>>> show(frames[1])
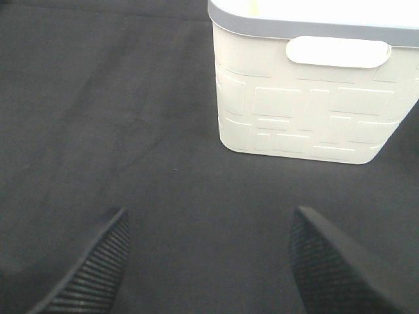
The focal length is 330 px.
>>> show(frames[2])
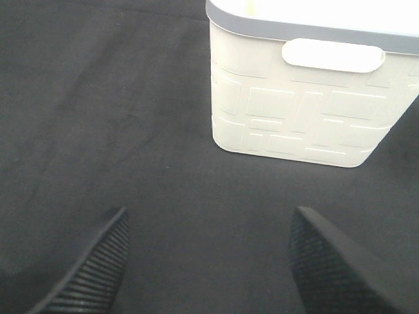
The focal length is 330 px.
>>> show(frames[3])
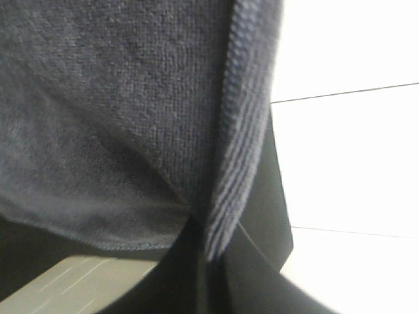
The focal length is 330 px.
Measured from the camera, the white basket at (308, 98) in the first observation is 36.1 centimetres away.
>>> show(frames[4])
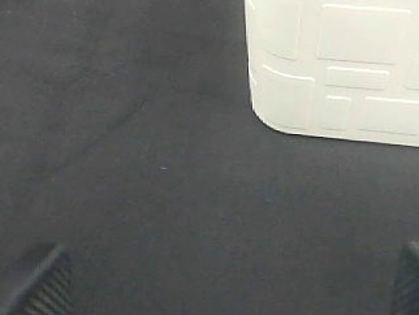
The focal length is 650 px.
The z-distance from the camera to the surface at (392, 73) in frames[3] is 58.0 centimetres.
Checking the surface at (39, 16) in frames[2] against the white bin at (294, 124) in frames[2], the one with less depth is the white bin at (294, 124) in frames[2].
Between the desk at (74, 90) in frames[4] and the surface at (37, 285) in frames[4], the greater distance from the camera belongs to the desk at (74, 90) in frames[4].
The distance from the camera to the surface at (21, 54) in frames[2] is 58.4 centimetres.
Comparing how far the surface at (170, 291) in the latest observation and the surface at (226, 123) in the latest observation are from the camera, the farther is the surface at (226, 123) in the latest observation.
